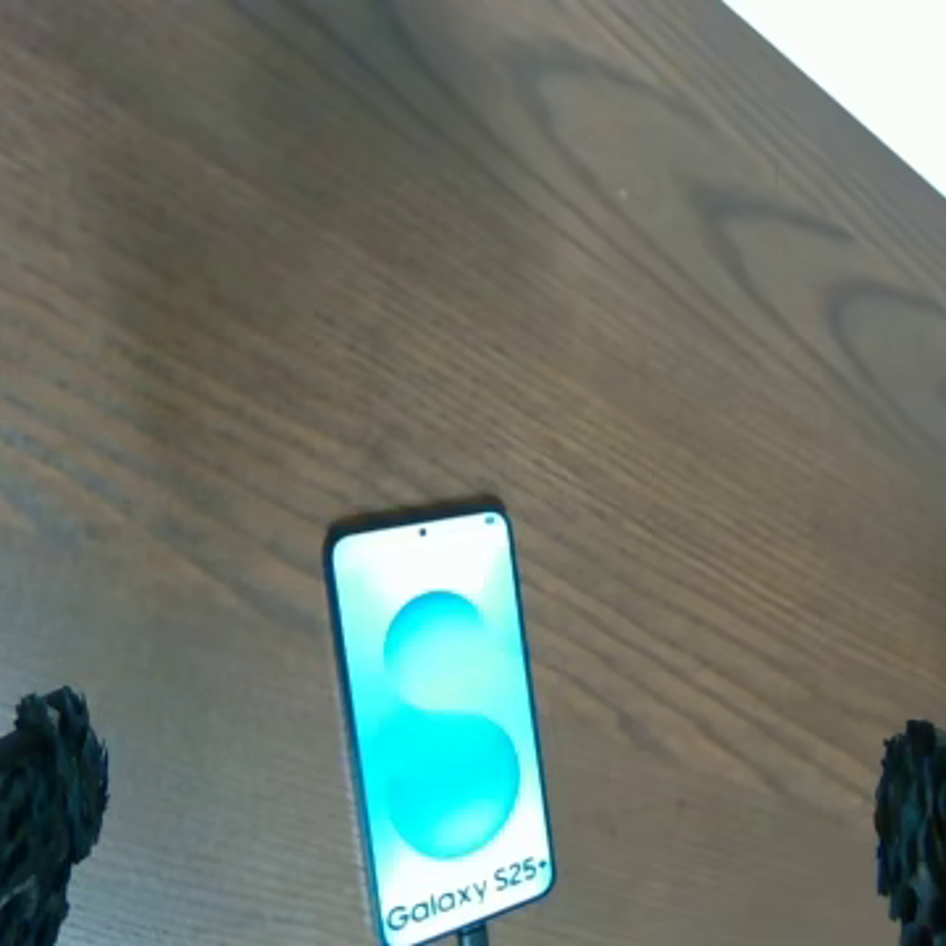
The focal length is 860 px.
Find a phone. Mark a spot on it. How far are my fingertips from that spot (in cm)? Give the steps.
Where the fingertips would meet: pixel (482, 776), depth ≈ 9.5 cm
Phone: pixel (421, 566), depth ≈ 32.3 cm
Ahead = object depth - fingertip depth = 32.3 - 9.5 = 22.8 cm
Right of the fingertips ≈ -2.5 cm
Down from the fingertips ≈ 0.1 cm
Straight-line distance = sqrt(ahead^2 + right^2 + down^2) = sqrt(22.8^2 + (-2.5)^2 + 0.1^2) = 22.9 cm
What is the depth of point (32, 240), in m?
0.274
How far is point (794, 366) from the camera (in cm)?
43.0
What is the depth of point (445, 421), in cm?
33.9
